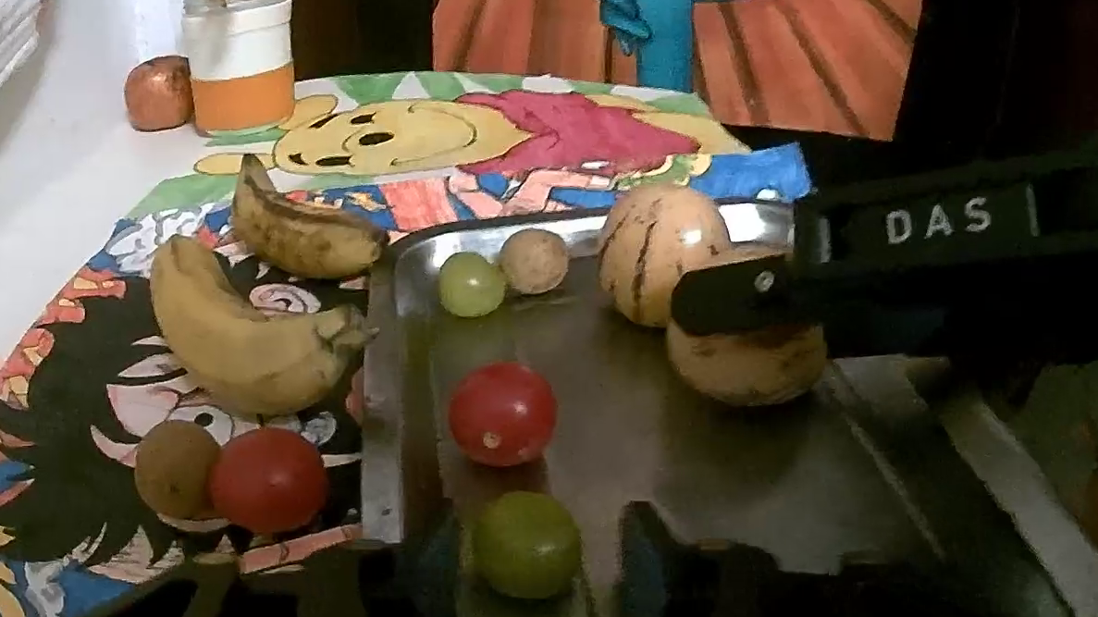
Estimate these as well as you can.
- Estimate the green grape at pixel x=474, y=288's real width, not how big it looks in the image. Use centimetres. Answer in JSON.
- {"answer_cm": 2.5}
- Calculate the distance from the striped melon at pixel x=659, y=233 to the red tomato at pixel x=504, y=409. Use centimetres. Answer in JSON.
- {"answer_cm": 8.8}
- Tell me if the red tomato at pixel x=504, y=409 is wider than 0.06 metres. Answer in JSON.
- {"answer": false}
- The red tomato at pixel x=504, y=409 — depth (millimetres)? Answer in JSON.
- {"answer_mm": 187}
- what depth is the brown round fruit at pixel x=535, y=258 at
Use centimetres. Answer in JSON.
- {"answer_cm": 26.2}
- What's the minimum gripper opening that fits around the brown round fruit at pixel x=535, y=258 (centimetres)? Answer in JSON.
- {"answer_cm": 2.7}
